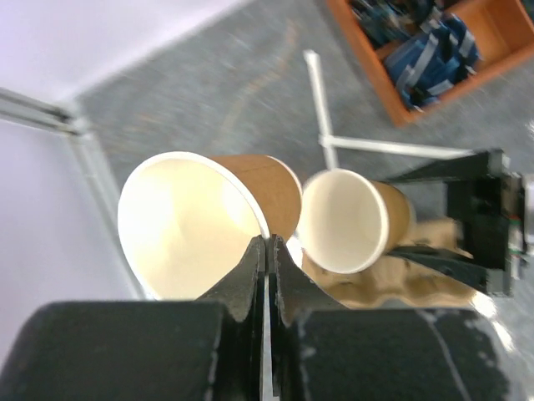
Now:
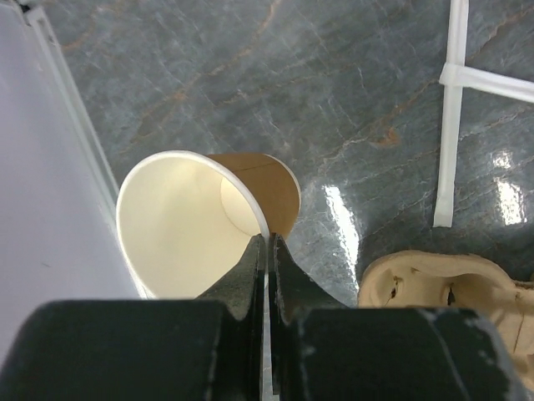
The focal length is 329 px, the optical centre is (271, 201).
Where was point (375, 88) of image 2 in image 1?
[291, 153]
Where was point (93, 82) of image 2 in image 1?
[121, 172]
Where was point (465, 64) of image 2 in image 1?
[334, 135]
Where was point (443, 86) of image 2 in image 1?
[325, 147]
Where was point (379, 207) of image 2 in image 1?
hidden
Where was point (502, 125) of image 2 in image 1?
[360, 163]
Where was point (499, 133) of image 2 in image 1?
[359, 167]
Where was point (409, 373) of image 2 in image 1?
on the gripper
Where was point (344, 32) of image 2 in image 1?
[269, 127]
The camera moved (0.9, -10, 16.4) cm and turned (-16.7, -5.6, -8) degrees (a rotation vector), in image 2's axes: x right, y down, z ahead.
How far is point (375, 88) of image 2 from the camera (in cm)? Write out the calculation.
Match in image 1: (291, 153)
Lens distortion: small
Corrected for the turn = (291, 153) rotated by (16.7, 5.6, 8) degrees = (341, 53)
Parallax in y = 53 - 88 = -35 px
Pixels from centre = 53 - 201 = -148 px
Depth = (focal length · move down - pixels from centre · move ahead) / parallax = (329 · (-10) - (-148) · 16.4) / (-35) = (-3290 - (-2427.2)) / (-35) = -862.8 / (-35) = 24.7 cm
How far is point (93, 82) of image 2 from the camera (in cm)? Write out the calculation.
Match in image 1: (121, 172)
Lens distortion: small
Corrected for the turn = (121, 172) rotated by (16.7, 5.6, 8) degrees = (161, 53)
Parallax in x = 161 - 93 = 68 px
Pixels from centre = 161 - 271 = -110 px
Depth = (focal length · move right - pixels from centre · move ahead) / parallax = (329 · 0.9 - (-110) · 16.4) / 68 = (296.1 - (-1804)) / 68 = 2100.1 / 68 = 30.9 cm
